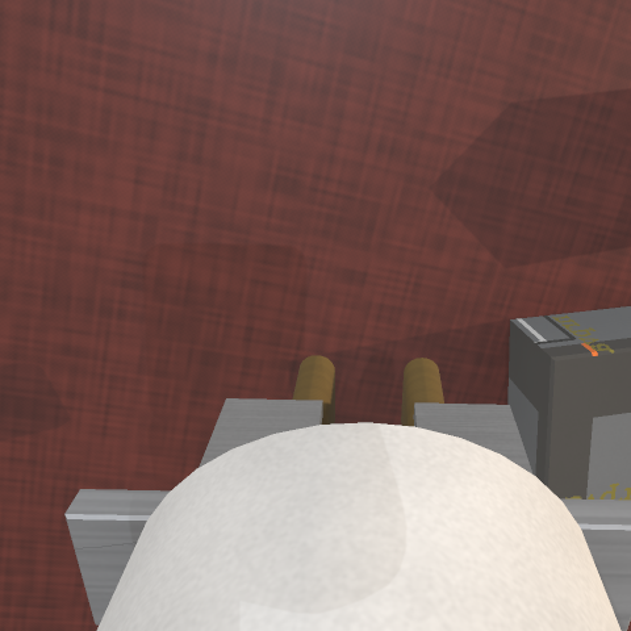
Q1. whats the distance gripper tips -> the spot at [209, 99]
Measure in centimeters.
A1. Looks like 8.0 centimeters.

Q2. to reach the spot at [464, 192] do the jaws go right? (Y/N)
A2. Y

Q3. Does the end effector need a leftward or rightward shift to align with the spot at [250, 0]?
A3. Left.

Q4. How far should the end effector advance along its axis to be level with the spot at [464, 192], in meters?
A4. I'd say 0.047 meters.

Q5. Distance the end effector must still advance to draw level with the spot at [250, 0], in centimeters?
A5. Estimated 4.4 centimeters.

